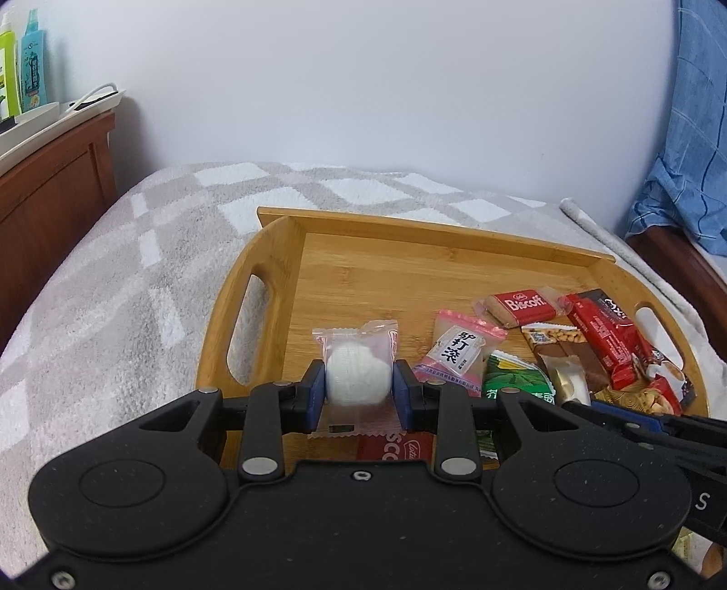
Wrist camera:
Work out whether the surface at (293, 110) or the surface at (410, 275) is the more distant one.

the surface at (293, 110)

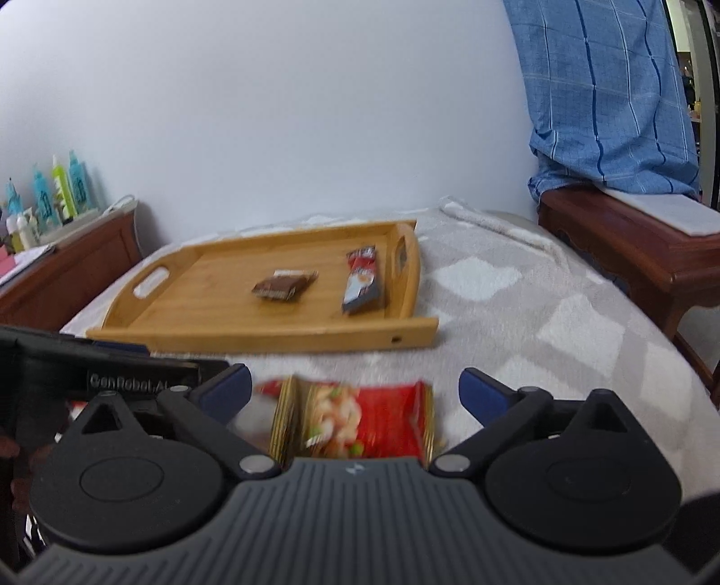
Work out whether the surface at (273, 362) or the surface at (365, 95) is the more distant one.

the surface at (365, 95)

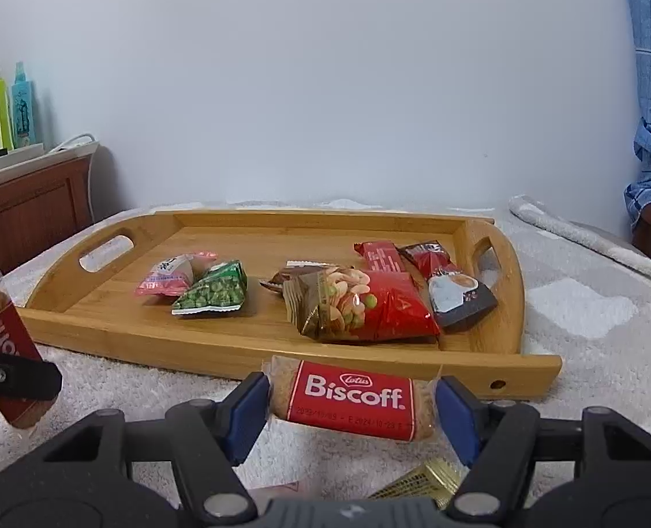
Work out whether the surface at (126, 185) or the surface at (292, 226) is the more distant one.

the surface at (126, 185)

